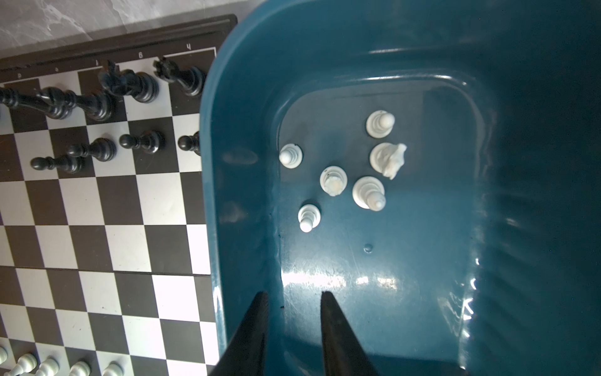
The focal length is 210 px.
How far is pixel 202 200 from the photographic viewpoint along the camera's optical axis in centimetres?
14.7

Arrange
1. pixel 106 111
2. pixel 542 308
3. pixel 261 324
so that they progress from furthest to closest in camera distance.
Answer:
pixel 106 111
pixel 542 308
pixel 261 324

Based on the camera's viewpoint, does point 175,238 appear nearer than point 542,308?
No

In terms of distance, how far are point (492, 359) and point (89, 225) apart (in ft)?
0.97

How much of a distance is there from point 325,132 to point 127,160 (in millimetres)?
142

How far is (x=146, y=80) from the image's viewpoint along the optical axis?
0.13 metres

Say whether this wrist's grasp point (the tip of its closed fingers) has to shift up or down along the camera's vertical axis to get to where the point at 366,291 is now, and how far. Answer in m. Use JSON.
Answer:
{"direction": "down", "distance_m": 0.024}

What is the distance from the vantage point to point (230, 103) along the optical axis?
9.8 centimetres

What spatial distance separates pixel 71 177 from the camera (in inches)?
6.42

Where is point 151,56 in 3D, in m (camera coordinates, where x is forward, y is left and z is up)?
(0.139, 0.094, 0.078)

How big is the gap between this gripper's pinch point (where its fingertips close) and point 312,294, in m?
0.07

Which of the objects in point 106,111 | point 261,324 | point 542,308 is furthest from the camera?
point 106,111

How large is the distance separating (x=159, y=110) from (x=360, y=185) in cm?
14.3

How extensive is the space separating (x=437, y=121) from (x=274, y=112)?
102 mm

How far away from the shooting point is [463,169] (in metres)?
0.13

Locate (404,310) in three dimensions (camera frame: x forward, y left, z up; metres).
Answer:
(0.152, -0.080, -0.087)

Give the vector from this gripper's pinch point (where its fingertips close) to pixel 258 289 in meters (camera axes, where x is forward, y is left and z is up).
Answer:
(0.044, 0.022, -0.015)

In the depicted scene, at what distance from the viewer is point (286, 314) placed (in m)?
0.17

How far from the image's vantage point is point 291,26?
0.284ft

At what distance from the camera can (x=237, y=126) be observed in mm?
108

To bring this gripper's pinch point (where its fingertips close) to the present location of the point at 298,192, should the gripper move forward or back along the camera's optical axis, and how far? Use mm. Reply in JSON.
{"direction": "forward", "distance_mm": 57}

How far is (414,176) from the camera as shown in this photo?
137 mm

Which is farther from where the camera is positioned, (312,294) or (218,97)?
(312,294)

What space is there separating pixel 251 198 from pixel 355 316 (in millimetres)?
116

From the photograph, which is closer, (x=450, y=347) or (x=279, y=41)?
(x=279, y=41)

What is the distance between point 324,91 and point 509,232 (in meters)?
0.13

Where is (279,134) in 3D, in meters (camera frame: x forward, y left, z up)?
(0.147, 0.010, 0.031)
